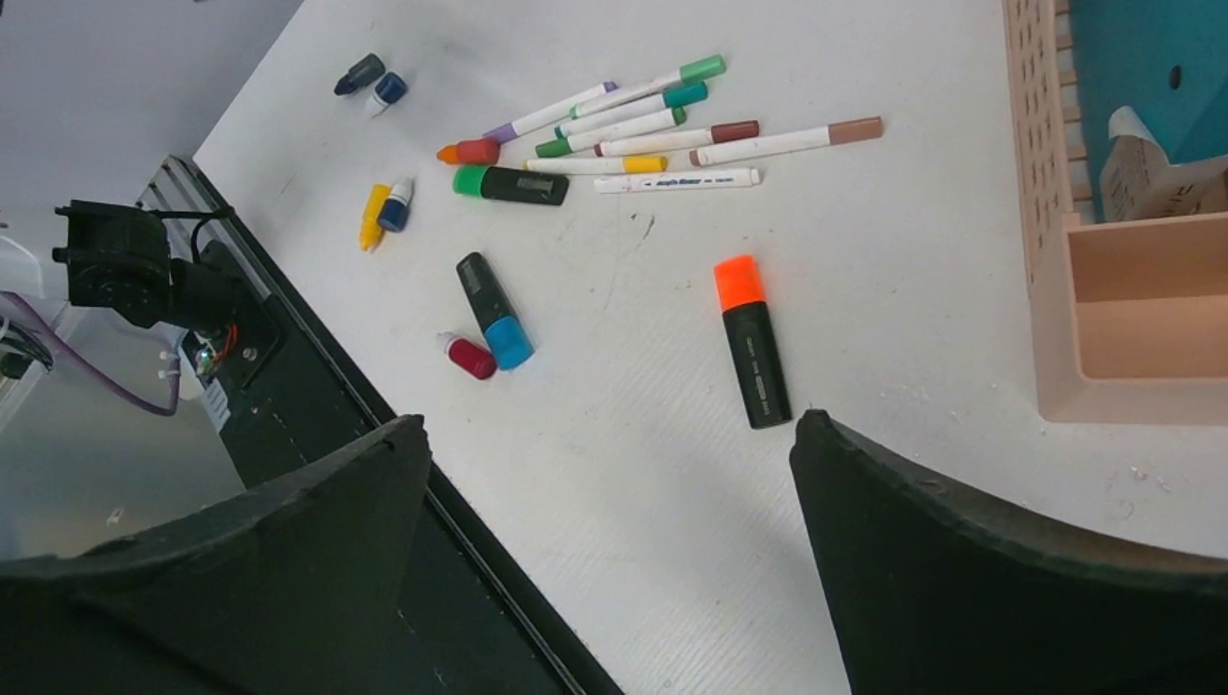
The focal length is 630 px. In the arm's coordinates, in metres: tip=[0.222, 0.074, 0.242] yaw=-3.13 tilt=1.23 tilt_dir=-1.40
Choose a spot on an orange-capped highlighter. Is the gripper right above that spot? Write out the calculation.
Orange-capped highlighter: pixel (739, 288)
Where the gripper would land: (794, 501)
Error right in the image ≈ -0.018 m
Error up in the image ≈ 0.125 m
Image right, in the arm's axes = (cos(yaw), sin(yaw)) = (cos(-3.13), sin(-3.13)) = (-1.000, -0.012)
Image up, in the arm's axes = (-sin(yaw), cos(yaw)) = (0.012, -1.000)
Move = error right · image right + error up · image up = -0.018 · (-1.000, -0.012) + 0.125 · (0.012, -1.000) = (0.019, -0.125) m
Target = tip + move = (0.222, 0.074) + (0.019, -0.125) = (0.241, -0.051) m
Distance to move = √(0.019² + (-0.125)²) = 0.126 m
Lined up (within 0.02 m)? 0.126 ≥ 0.02, so no
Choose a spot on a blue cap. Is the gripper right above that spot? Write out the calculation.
Blue cap: pixel (509, 346)
Where the gripper would land: (794, 501)
Error right in the image ≈ -0.186 m
Error up in the image ≈ 0.114 m
Image right, in the arm's axes = (cos(yaw), sin(yaw)) = (cos(-3.13), sin(-3.13)) = (-1.000, -0.012)
Image up, in the arm's axes = (-sin(yaw), cos(yaw)) = (0.012, -1.000)
Move = error right · image right + error up · image up = -0.186 · (-1.000, -0.012) + 0.114 · (0.012, -1.000) = (0.187, -0.112) m
Target = tip + move = (0.222, 0.074) + (0.187, -0.112) = (0.409, -0.038) m
Distance to move = √(0.187² + (-0.112)²) = 0.218 m
Lined up (within 0.02 m)? 0.218 ≥ 0.02, so no
